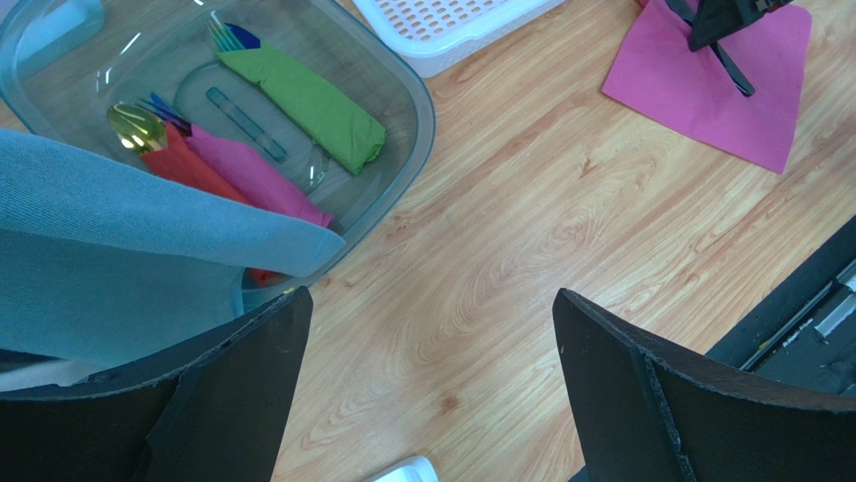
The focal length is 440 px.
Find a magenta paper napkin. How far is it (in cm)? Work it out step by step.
Pixel: (230, 156)
Endpoints: (243, 195), (269, 164)
Size in the image = √((269 − 243)² + (195 − 164)²) = 40 px
Real size ≈ 3.7 cm
Depth = focal length × real size ÷ size in the image = 440 × 3.7 ÷ 40 = 40.7 cm
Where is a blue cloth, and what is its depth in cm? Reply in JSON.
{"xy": [117, 236], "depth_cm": 14.2}
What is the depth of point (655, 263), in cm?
41.6
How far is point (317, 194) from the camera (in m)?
0.421
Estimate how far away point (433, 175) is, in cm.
43.0
